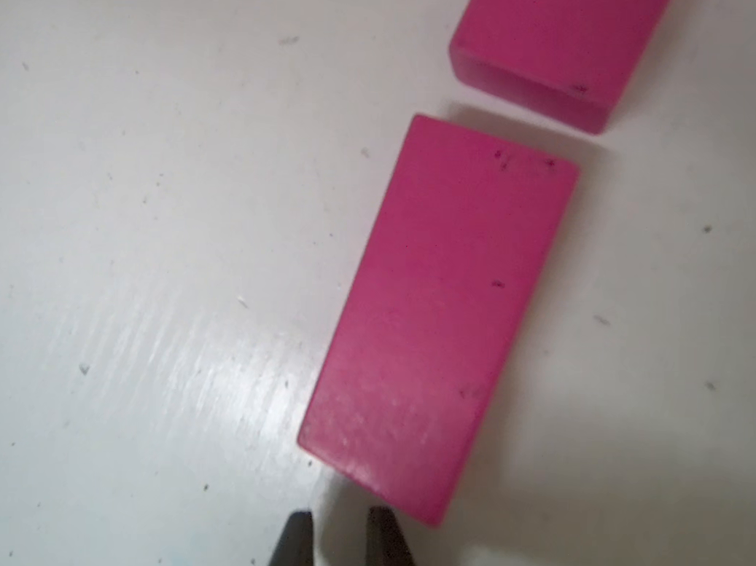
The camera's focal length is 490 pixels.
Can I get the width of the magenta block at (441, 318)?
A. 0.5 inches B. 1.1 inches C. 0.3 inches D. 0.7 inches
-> B
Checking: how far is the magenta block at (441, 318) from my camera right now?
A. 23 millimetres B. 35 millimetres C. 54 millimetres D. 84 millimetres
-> D
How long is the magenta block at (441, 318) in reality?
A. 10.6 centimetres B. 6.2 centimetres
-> B
